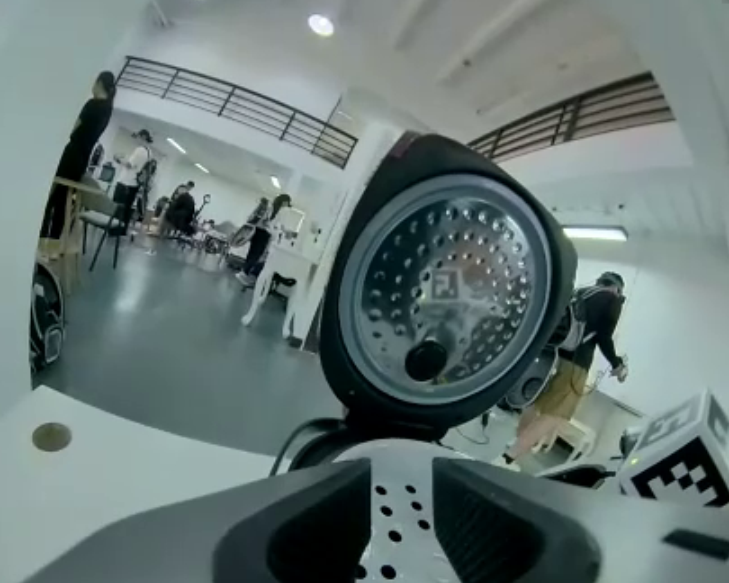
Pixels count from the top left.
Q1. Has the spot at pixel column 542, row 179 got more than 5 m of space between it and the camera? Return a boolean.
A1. False

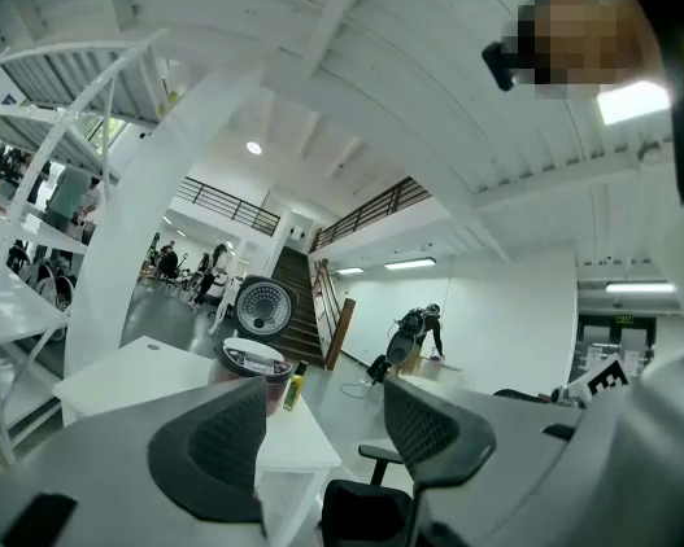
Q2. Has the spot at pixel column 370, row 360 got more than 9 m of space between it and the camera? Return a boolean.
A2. False

